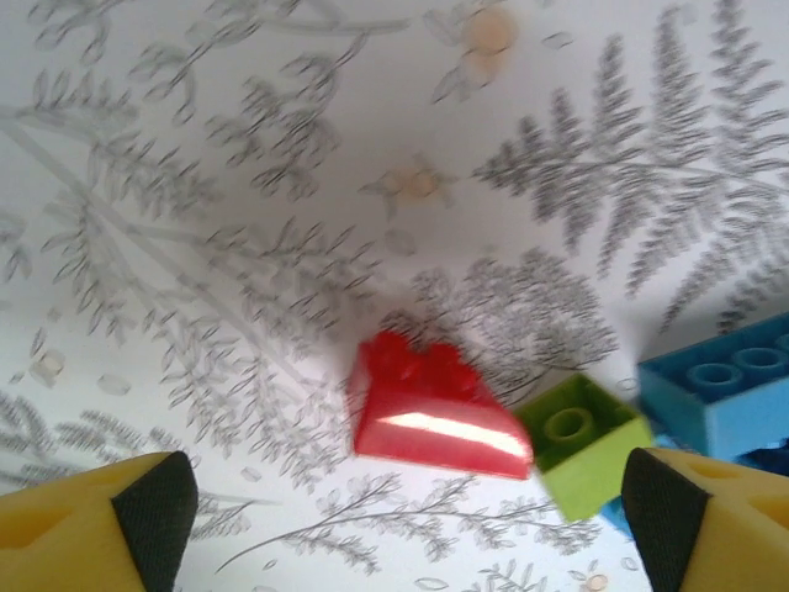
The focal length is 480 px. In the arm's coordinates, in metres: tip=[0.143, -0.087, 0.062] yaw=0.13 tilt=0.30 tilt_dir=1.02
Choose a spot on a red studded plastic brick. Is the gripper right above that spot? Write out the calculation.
Red studded plastic brick: pixel (423, 407)
Where the gripper would land: (389, 421)
Offset right in the picture ≈ 0.008 m
Offset up in the picture ≈ 0.003 m
Picture right, in the arm's axes = (cos(yaw), sin(yaw)) = (cos(0.13), sin(0.13)) = (0.992, 0.130)
Picture up, in the arm's axes = (-sin(yaw), cos(yaw)) = (-0.130, 0.992)
Move = offset right × picture right + offset up × picture up = 0.008 × (0.992, 0.130) + 0.003 × (-0.130, 0.992) = (0.008, 0.004) m
New position = tip + move = (0.143, -0.087) + (0.008, 0.004) = (0.151, -0.083) m
Length of the move = √(0.008² + 0.004²) = 0.009 m
Lined up (within 0.02 m)? 0.009 < 0.02, so yes
